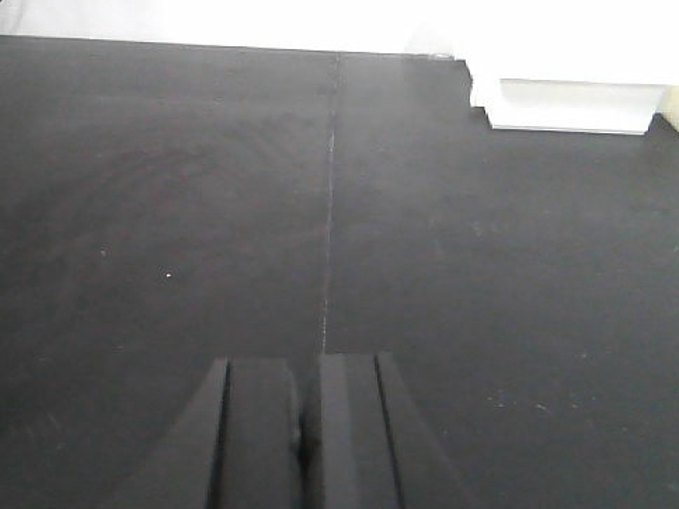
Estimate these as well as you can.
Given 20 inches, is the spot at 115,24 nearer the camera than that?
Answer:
no
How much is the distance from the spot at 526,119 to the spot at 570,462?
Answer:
Measured in 3D, the distance from the spot at 526,119 to the spot at 570,462 is 14.2 inches.
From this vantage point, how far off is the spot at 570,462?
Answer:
Judging by eye, the spot at 570,462 is 12.1 inches from the camera.
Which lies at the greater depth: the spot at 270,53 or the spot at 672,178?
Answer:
For the spot at 270,53 versus the spot at 672,178, the deeper object is the spot at 270,53.
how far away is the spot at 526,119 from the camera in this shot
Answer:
Looking through the camera, the spot at 526,119 is about 23.6 inches away.
